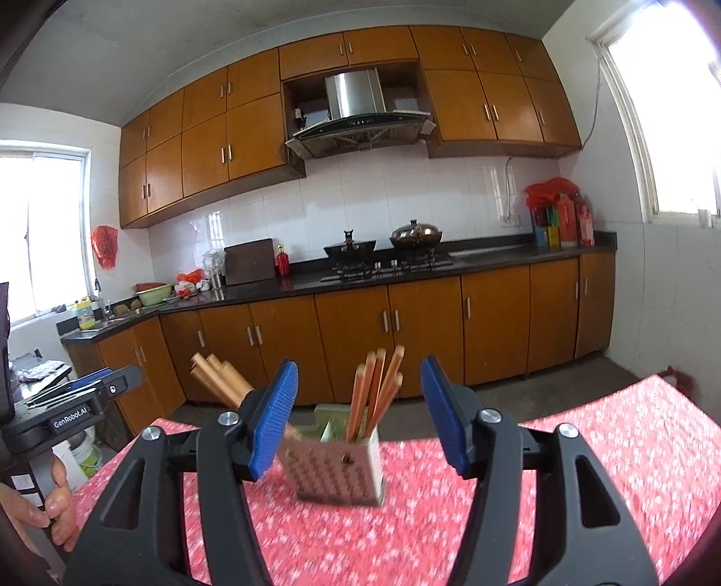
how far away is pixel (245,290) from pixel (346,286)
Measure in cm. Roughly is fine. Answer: I get 69 cm.
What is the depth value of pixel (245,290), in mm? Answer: Approximately 1623 mm.
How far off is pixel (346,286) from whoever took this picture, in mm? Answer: 1354 mm, roughly.
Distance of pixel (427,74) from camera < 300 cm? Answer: Yes
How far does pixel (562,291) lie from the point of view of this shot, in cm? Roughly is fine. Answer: 126 cm, roughly.
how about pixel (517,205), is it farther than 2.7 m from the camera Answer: No
